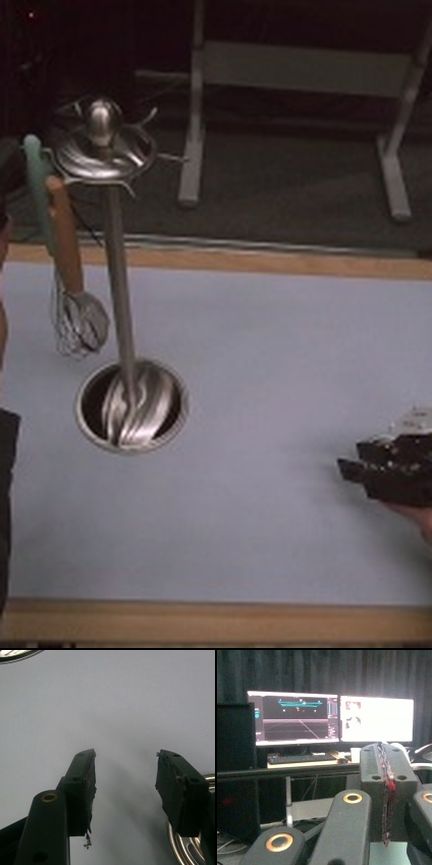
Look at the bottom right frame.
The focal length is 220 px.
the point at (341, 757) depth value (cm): 151
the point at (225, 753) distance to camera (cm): 163
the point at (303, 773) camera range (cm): 108
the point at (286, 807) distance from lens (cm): 161
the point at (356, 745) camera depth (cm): 170
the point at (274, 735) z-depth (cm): 151
